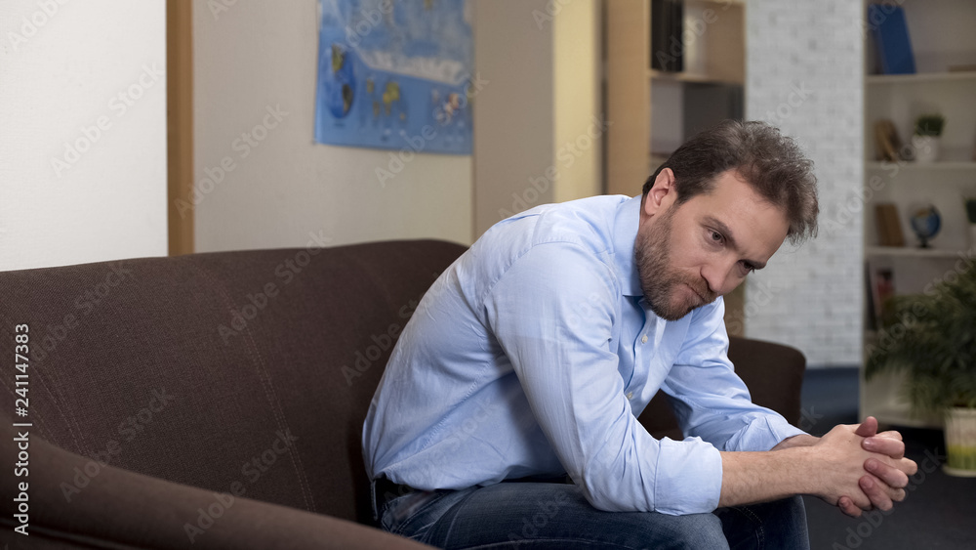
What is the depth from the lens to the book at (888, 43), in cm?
392.6
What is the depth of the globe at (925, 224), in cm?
391.6
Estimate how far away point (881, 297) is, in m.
4.00
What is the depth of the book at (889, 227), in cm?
396.1
